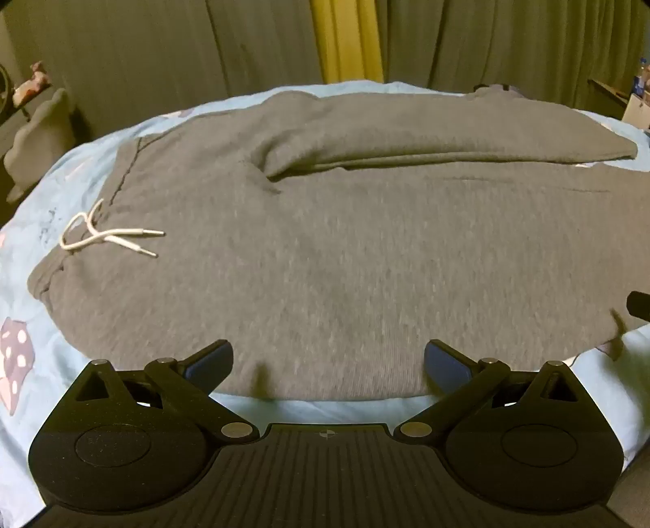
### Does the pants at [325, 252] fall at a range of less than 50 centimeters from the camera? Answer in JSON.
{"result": true}

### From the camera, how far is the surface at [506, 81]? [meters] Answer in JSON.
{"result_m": 1.061}

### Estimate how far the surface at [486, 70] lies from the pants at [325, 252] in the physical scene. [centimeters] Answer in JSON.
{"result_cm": 141.7}

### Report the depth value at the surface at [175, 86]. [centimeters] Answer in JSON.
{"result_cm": 111.6}

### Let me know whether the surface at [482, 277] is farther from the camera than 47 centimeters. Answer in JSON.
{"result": false}

